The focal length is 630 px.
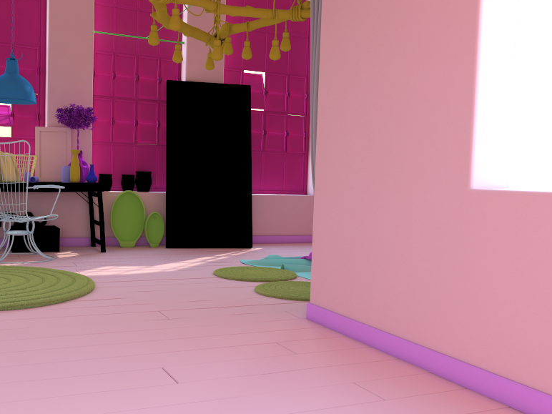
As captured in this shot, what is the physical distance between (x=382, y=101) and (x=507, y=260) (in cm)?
122

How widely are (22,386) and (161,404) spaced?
0.65 m

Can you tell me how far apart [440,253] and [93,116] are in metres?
5.47

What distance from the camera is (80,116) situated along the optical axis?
24.4 feet

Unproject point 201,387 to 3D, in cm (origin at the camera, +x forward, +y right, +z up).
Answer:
(281, -33, -81)

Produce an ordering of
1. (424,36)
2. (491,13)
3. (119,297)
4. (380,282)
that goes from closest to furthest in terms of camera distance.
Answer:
(491,13), (424,36), (380,282), (119,297)

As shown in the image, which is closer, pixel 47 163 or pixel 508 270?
pixel 508 270

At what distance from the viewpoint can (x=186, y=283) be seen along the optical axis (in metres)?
5.51

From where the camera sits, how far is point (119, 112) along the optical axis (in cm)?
831

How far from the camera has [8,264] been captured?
20.4 ft

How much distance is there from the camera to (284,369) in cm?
314

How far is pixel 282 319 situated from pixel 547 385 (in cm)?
194

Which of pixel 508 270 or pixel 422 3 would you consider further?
pixel 422 3

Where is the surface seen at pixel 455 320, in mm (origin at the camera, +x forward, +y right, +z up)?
(3074, 860, -545)

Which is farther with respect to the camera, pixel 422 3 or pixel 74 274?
pixel 74 274

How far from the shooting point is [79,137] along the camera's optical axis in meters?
7.87

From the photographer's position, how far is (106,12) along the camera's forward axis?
8160 millimetres

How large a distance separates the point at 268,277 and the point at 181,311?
1.57m

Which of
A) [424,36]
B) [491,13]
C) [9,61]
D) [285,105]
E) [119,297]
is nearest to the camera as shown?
[491,13]

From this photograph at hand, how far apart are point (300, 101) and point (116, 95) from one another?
2774mm

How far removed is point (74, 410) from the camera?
2.46m

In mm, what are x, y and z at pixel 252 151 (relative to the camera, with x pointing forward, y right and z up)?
(9216, -350, 810)

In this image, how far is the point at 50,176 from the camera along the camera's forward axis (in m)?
7.63
